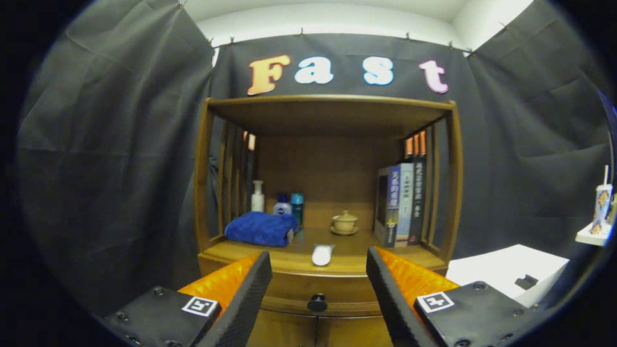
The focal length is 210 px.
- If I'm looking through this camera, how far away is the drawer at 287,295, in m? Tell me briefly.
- The drawer at 287,295 appears at a camera distance of 0.391 meters.
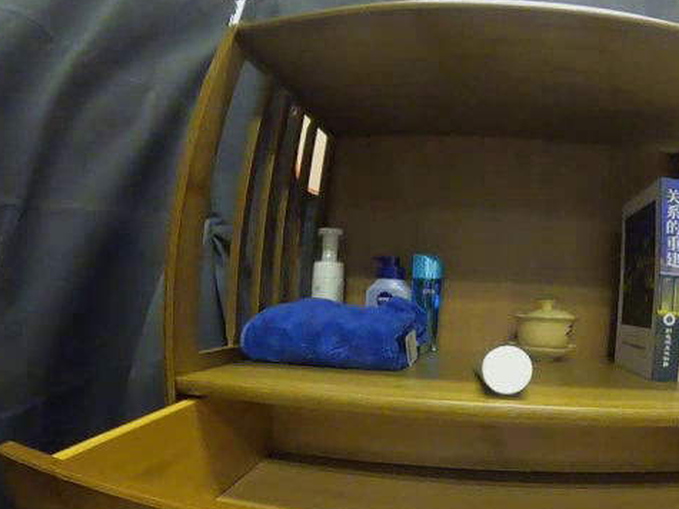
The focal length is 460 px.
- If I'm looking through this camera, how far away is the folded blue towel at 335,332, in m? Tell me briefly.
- The folded blue towel at 335,332 appears at a camera distance of 0.491 meters.
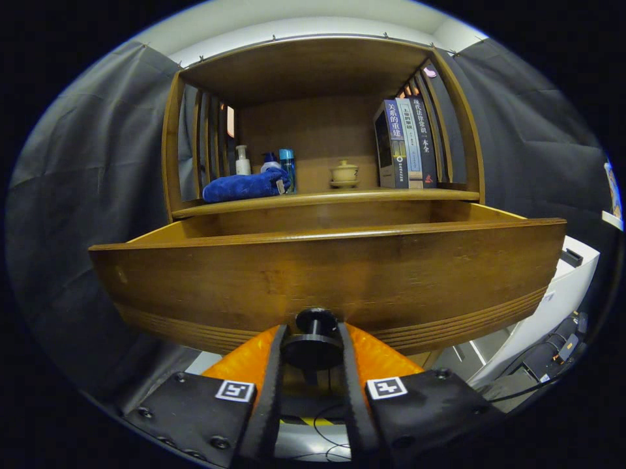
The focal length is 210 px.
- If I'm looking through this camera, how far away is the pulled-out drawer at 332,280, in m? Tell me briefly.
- The pulled-out drawer at 332,280 appears at a camera distance of 0.129 meters.
